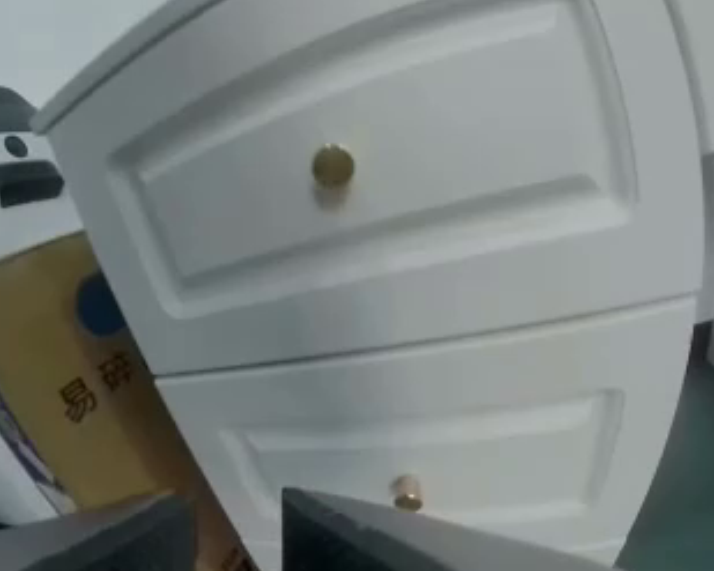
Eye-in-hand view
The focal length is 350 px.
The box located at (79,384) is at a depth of 26.3 cm.
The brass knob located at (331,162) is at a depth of 15.8 cm.
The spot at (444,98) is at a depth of 16.6 cm.
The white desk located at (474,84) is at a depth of 16.3 cm.
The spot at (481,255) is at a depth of 18.9 cm.
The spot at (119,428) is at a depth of 29.6 cm.
